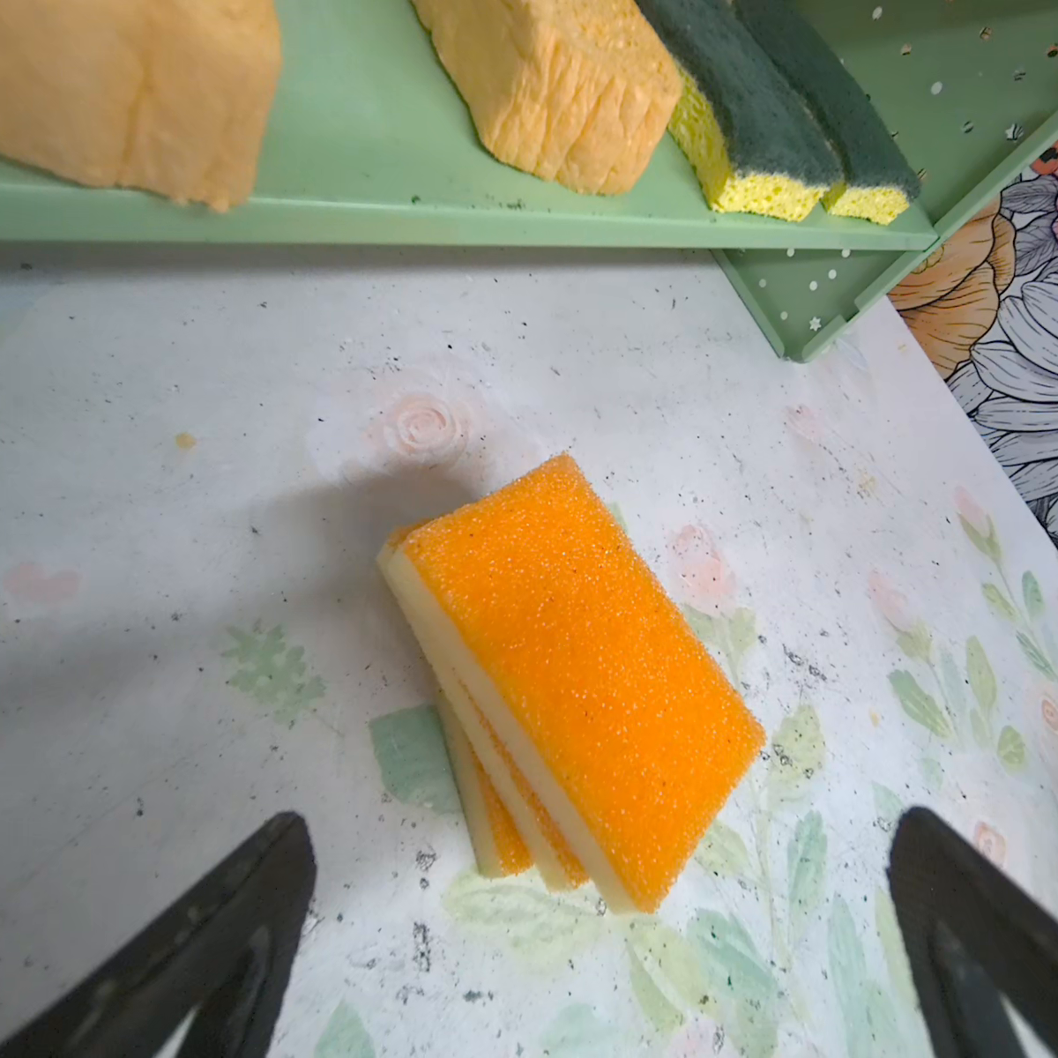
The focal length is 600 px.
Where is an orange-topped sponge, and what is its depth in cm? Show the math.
Pixel: (623, 725)
Edge pixels: (464, 507), (699, 841)
Size in the image = sqrt((699 - 464)^2 + (841 - 507)^2) = 408 px
Actual size ≈ 11.4 cm
Distance from the camera = focal length * actual size / size in the image = 600 * 11.4 / 408 = 16.8 cm
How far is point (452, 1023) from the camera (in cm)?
17.7
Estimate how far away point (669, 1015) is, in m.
0.21
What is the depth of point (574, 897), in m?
0.21
